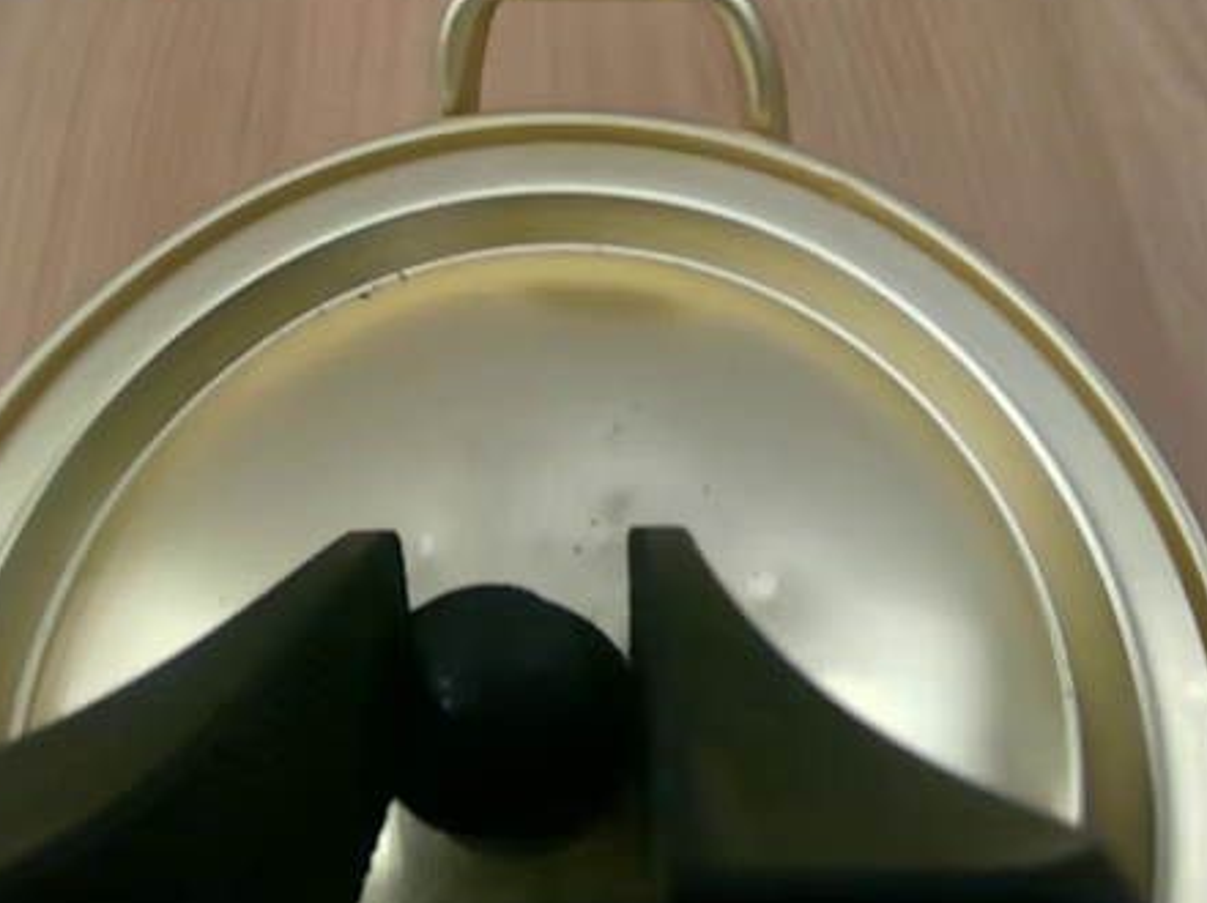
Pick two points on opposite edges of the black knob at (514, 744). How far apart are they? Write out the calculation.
Physical span ≈ 2.5 cm
Endpoints: (505, 842), (529, 592)
Span in pixels = √((529 - 505)² + (842 - 592)²) = 251 px
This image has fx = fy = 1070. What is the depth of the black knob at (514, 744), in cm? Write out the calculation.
Distance from the camera = focal length × physical span / span in pixels = 1070 × 2.5 / 251 = 10.7 cm
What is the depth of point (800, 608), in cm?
13.5
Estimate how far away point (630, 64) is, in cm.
25.2
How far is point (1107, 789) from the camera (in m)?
0.12
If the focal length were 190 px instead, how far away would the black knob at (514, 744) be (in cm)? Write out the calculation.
Distance from the camera = focal length × physical span / span in pixels = 190 × 2.5 / 251 = 1.9 cm
